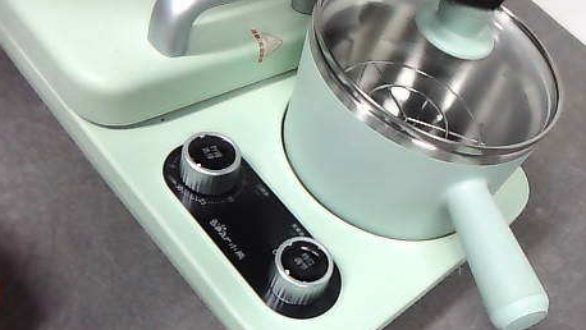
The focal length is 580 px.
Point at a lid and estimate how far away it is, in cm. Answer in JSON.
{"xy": [483, 102], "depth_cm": 40.2}
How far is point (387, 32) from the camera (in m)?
0.385
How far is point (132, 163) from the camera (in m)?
0.335
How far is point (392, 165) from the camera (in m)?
0.317
